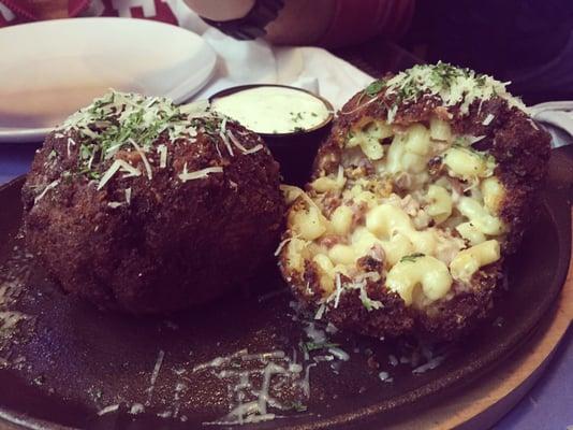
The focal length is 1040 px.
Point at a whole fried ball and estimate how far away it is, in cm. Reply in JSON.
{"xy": [151, 204], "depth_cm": 41.3}
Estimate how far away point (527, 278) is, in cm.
45.3
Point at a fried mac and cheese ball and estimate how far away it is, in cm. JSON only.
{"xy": [415, 203], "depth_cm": 44.8}
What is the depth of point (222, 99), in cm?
55.0
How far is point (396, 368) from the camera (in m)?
0.417
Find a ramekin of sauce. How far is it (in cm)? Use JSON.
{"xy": [280, 123], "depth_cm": 52.8}
